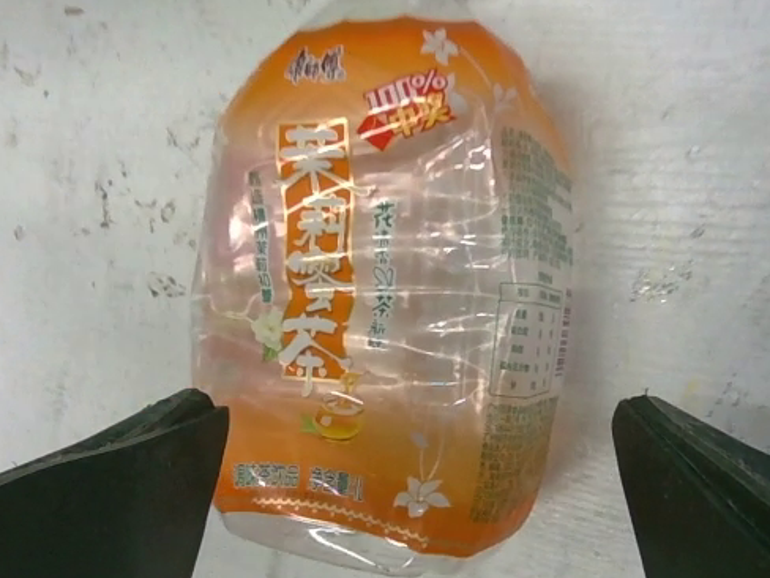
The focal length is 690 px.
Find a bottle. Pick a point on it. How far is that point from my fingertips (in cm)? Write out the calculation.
Where the fingertips would meet: at (416, 405), depth ≈ 14.9 cm
Bottle: at (387, 251), depth ≈ 18.3 cm
Forward = object depth - fingertip depth = 18.3 - 14.9 = 3.4 cm
Right of the fingertips ≈ -0.9 cm
Down from the fingertips ≈ -3.7 cm
Distance = sqrt(forward^2 + right^2 + down^2) = sqrt(3.4^2 + (-0.9)^2 + (-3.7)^2) = 5.1 cm
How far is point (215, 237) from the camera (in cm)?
20.6
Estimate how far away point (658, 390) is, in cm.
21.5
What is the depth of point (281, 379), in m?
0.194
